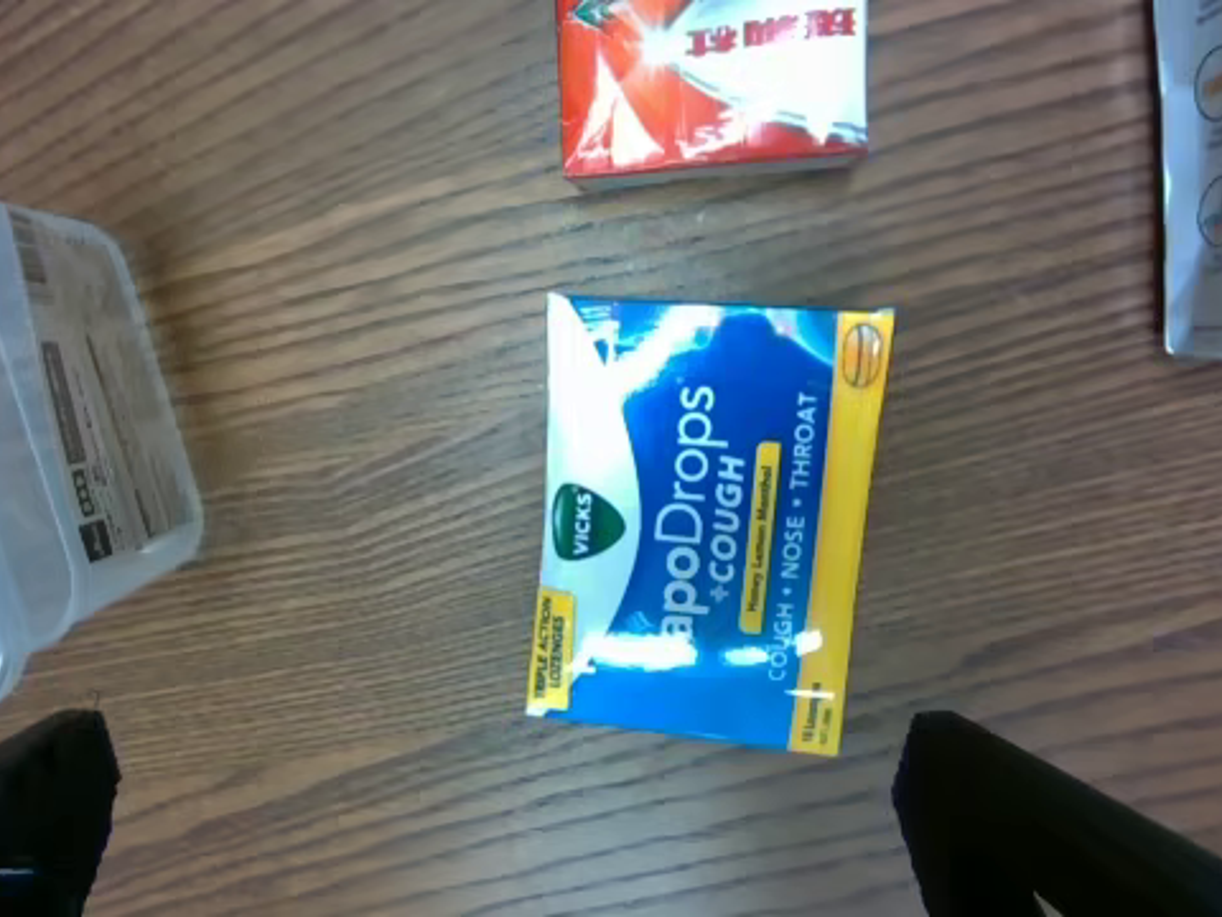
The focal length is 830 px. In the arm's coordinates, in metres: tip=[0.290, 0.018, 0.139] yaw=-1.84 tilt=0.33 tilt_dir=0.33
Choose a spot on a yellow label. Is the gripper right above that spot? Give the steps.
Yellow label: pixel (556, 602)
Going straight down, the gripper lands at: (586, 524)
Offset right in the image ≈ -0.008 m
Offset up in the image ≈ -0.021 m
Image right, in the arm's axes = (cos(yaw), sin(yaw)) = (cos(-1.84), sin(-1.84)) = (-0.266, -0.964)
Image up, in the arm's axes = (-sin(yaw), cos(yaw)) = (0.964, -0.266)
Move = offset right × image right + offset up × image up = -0.008 × (-0.266, -0.964) + (-0.021) × (0.964, -0.266) = (-0.018, 0.013) m
New position = tip + move = (0.290, 0.018) + (-0.018, 0.013) = (0.272, 0.031) m
Length of the move = √((-0.018)² + 0.013²) = 0.022 m
Lined up (within 0.02 m)? 0.022 ≥ 0.02, so no
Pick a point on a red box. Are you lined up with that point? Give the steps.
Red box: pixel (714, 87)
Going straight down, the gripper lands at: (586, 524)
Offset right in the image ≈ 0.027 m
Offset up in the image ≈ 0.105 m
Image right, in the arm's axes = (cos(yaw), sin(yaw)) = (cos(-1.84), sin(-1.84)) = (-0.266, -0.964)
Image up, in the arm's axes = (-sin(yaw), cos(yaw)) = (0.964, -0.266)
Move = offset right × image right + offset up × image up = 0.027 × (-0.266, -0.964) + 0.105 × (0.964, -0.266) = (0.094, -0.054) m
New position = tip + move = (0.290, 0.018) + (0.094, -0.054) = (0.384, -0.036) m
Length of the move = √(0.094² + (-0.054)²) = 0.108 m
Lined up (within 0.02 m)? 0.108 ≥ 0.02, so no
